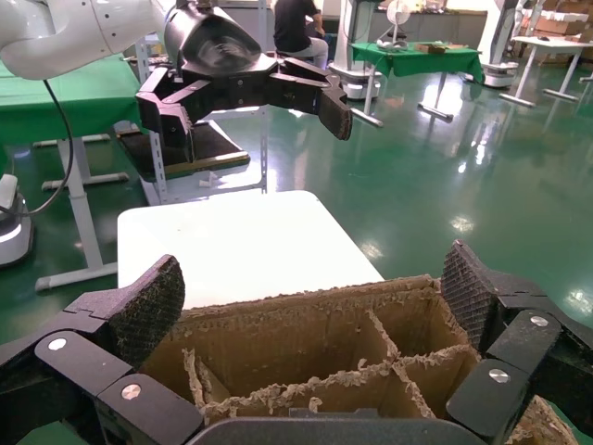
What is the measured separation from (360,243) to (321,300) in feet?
6.137

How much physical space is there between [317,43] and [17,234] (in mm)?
4097

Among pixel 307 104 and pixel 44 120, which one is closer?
pixel 307 104

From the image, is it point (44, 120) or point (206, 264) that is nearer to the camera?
point (206, 264)

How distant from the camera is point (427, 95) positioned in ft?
16.787

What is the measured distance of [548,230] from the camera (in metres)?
2.582

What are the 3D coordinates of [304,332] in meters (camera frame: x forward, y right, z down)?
(0.505, 0.009, 0.138)

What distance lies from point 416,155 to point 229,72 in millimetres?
3358

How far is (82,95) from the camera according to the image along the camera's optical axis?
4.456ft

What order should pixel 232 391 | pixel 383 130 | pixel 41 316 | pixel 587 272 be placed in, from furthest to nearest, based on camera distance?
pixel 383 130
pixel 587 272
pixel 41 316
pixel 232 391

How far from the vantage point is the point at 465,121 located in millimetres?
4305

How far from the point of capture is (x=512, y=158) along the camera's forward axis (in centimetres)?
354.5

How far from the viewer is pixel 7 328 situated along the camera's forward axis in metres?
1.547

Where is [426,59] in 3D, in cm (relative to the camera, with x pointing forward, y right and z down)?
(372.2, 118.2, -148.1)

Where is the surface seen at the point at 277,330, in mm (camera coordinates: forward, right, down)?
(491, -24, 132)

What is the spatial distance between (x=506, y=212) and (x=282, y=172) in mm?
1577

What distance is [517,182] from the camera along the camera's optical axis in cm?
314.5

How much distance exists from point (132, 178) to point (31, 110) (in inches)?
54.13

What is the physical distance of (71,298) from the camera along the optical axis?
5.608ft

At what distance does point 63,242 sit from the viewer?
203.3 cm

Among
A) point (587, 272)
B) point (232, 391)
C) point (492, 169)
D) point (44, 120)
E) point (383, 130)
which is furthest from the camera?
point (383, 130)

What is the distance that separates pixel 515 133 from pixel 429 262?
2.643 metres

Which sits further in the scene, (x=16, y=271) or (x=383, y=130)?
(x=383, y=130)
